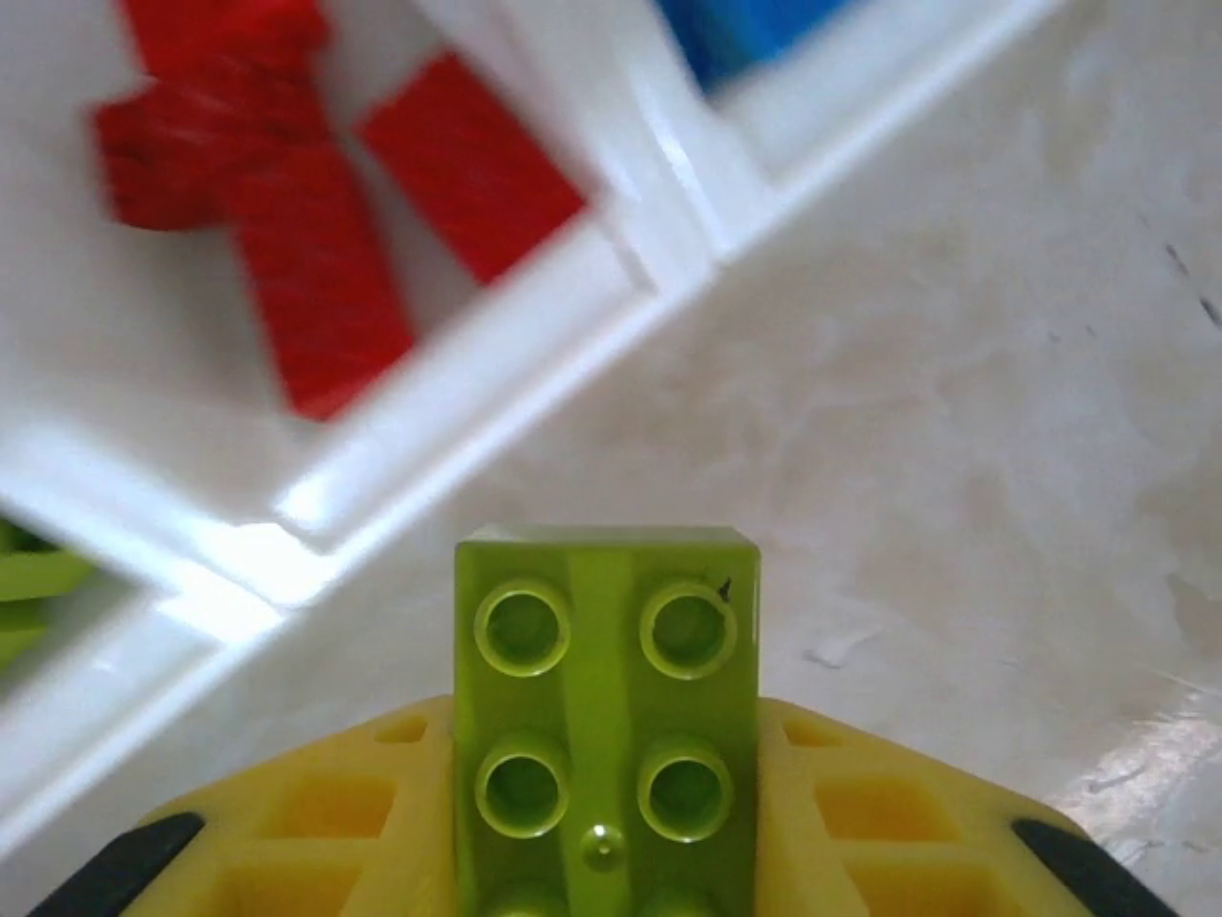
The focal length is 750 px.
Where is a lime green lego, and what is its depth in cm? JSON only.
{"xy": [608, 654], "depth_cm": 7.7}
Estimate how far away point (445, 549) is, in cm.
19.3
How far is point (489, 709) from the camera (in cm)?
7.8
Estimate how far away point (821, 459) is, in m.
0.180
